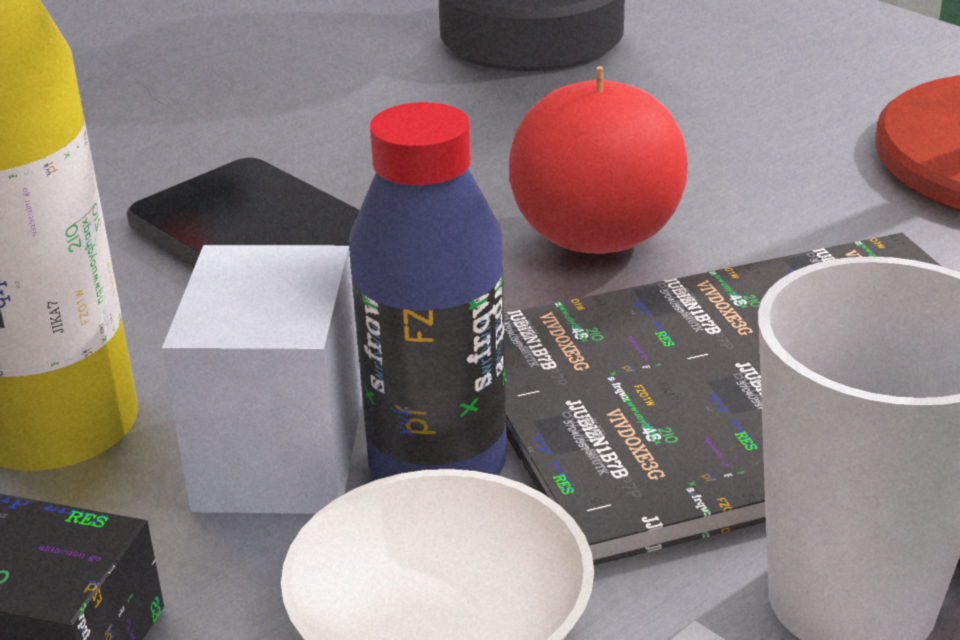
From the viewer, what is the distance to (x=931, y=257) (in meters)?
0.594

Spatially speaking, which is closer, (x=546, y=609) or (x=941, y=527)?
(x=941, y=527)

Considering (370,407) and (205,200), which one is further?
(205,200)

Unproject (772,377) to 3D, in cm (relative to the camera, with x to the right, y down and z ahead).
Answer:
(7.8, 1.5, 39.0)

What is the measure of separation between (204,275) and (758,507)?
0.197 m

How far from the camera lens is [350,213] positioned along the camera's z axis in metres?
0.641

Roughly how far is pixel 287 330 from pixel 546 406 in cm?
10.5

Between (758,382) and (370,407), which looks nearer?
(370,407)

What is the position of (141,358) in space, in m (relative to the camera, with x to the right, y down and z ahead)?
(-0.130, 0.015, 0.566)

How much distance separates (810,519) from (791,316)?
0.058 meters

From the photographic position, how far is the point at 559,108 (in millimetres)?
592

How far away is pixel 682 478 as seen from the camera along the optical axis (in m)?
0.482

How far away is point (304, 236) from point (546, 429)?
171 mm

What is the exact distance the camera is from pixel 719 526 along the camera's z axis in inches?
18.66

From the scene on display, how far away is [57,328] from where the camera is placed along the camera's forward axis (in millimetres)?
484

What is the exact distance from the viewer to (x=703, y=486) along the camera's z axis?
0.478 meters

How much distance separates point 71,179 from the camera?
1.533ft
